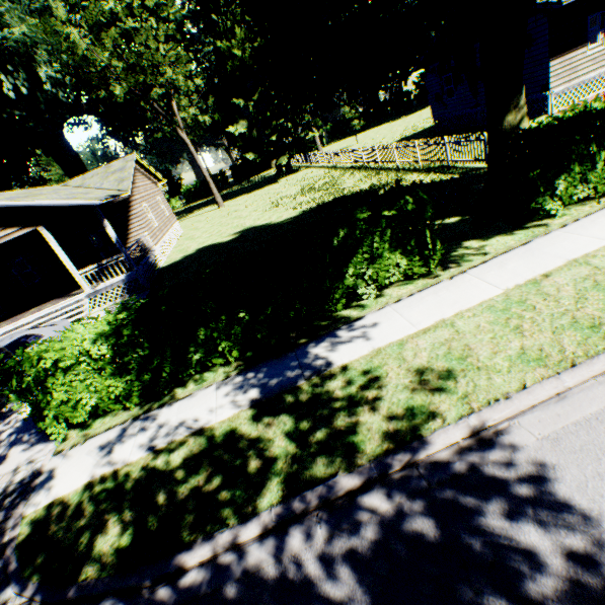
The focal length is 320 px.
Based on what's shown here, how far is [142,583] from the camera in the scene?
3.88 metres

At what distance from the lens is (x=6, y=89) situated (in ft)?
74.0

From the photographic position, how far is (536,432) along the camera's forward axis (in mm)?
3874

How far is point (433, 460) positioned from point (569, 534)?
129cm

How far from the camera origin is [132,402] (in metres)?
7.14

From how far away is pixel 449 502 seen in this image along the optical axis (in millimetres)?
3574

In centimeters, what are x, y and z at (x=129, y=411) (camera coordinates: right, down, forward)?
(-391, 245, 725)

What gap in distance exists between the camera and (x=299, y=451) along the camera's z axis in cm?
465

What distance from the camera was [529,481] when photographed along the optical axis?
3478mm

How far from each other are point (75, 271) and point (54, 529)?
522 inches

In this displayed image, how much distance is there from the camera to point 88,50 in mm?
26048

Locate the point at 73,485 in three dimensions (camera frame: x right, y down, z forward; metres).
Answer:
(-4.04, 3.22, 5.69)

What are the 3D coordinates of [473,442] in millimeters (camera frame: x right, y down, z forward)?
(2072, 1691, 4028)

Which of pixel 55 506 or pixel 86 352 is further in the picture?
pixel 86 352

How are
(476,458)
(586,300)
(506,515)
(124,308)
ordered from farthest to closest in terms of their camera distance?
(124,308), (586,300), (476,458), (506,515)

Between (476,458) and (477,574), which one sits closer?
(477,574)

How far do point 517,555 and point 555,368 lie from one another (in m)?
2.38

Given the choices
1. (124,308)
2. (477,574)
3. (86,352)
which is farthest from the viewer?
(124,308)

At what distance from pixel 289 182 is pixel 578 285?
2946 centimetres

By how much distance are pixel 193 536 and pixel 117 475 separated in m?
2.26

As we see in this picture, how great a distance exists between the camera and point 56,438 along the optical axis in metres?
7.39

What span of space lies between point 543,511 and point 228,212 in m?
29.9

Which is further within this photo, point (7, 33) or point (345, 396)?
point (7, 33)
